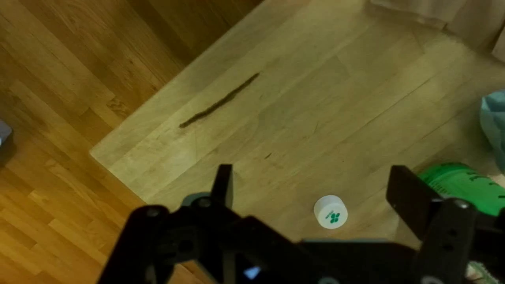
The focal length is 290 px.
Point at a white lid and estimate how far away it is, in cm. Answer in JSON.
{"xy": [331, 212], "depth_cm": 27.7}
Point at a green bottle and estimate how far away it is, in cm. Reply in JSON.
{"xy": [469, 187], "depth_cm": 23.6}
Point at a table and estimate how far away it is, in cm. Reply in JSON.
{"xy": [276, 130], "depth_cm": 25.9}
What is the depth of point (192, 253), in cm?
11.6
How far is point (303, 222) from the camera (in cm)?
29.7
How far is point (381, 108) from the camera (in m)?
0.258
